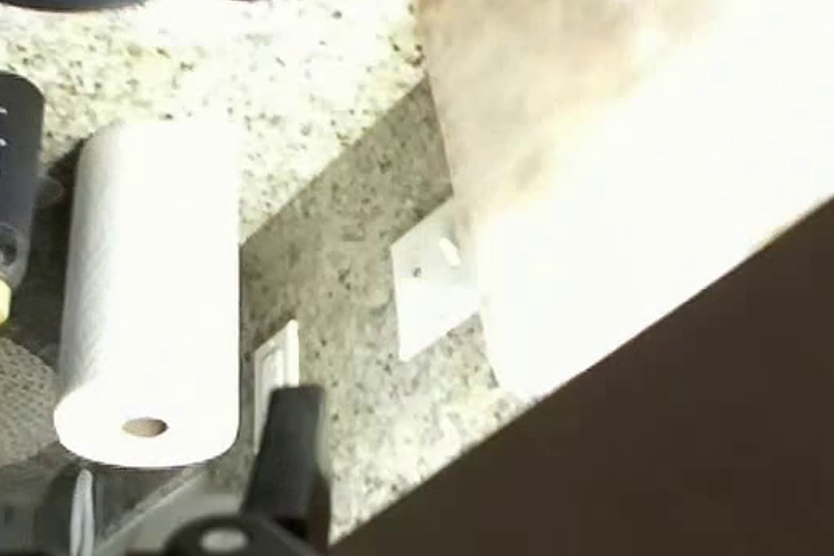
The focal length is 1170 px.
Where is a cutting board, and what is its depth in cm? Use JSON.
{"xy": [700, 24], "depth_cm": 74.4}
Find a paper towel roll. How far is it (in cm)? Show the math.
Position in the image: (152, 272)
Edges: (146, 122), (146, 467)
Apparent span = 467 - 122 = 345 px
True span: about 32.2 cm
Depth = focal length * true span / apparent span = 1170 * 32.2 / 345 = 109.2 cm
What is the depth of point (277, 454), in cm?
13.4
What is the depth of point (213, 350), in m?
1.028
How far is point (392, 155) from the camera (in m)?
1.085
